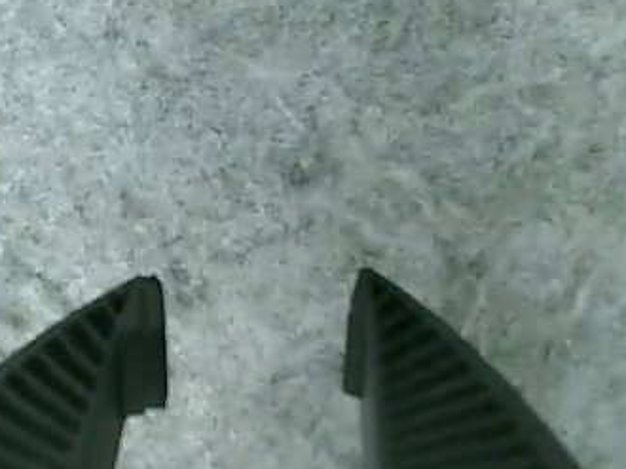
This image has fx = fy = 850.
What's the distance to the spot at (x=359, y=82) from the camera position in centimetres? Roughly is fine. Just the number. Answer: 19
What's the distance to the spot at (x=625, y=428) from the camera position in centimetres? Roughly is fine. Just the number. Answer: 23
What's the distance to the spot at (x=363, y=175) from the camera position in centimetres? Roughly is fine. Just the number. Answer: 20
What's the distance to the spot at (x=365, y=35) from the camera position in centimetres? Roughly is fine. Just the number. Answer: 19
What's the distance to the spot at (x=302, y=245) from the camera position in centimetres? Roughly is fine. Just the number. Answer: 21
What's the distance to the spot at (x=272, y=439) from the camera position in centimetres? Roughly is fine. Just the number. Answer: 22
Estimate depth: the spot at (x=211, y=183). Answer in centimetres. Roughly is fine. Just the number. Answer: 20
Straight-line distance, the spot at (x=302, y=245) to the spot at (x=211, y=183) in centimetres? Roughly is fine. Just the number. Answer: 3
